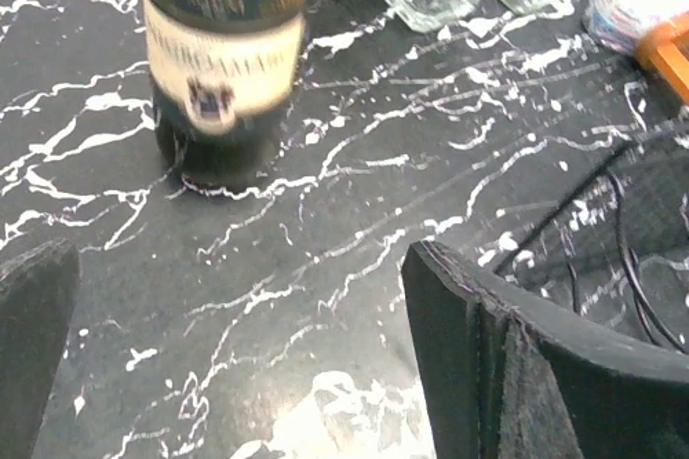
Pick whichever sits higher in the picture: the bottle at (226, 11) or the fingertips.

the bottle at (226, 11)

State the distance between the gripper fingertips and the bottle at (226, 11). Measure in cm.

11.7

